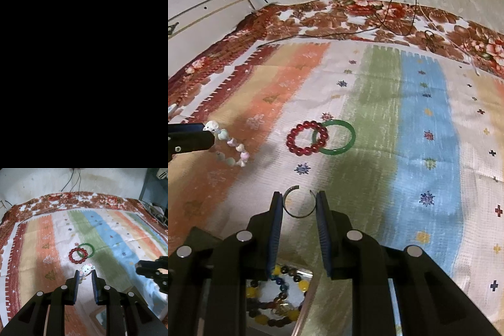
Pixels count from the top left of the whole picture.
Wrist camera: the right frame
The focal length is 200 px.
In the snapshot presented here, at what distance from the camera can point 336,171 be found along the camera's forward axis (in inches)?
11.49

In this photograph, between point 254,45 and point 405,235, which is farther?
point 254,45

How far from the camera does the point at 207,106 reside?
40.6 cm

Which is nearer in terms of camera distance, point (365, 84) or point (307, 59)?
point (365, 84)

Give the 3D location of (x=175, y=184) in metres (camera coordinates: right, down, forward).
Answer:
(-0.283, 0.037, 0.269)

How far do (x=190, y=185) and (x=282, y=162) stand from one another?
169 millimetres

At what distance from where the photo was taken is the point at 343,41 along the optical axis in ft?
1.811

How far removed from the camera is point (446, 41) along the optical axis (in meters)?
0.562

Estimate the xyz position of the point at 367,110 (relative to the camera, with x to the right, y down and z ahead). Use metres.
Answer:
(0.063, -0.108, 0.365)

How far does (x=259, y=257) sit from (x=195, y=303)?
0.034 m

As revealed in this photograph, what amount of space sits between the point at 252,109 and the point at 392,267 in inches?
15.81

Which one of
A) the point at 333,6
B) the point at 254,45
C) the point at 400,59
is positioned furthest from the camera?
the point at 333,6

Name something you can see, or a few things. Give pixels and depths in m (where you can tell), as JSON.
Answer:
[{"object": "floral bedspread", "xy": [365, 16], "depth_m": 0.660}, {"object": "striped cloth", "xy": [423, 142], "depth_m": 0.315}, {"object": "red bracelet", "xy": [307, 138]}, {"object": "shiny tray", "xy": [300, 319]}, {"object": "thin silver open bangle", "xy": [292, 210]}, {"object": "green bangle", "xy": [344, 139]}]

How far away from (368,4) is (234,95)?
77.2 centimetres

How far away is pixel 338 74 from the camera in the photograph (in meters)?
0.441

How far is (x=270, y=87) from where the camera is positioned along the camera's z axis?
0.424 metres

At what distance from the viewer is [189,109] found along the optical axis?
40.1cm

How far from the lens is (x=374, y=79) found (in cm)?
42.5
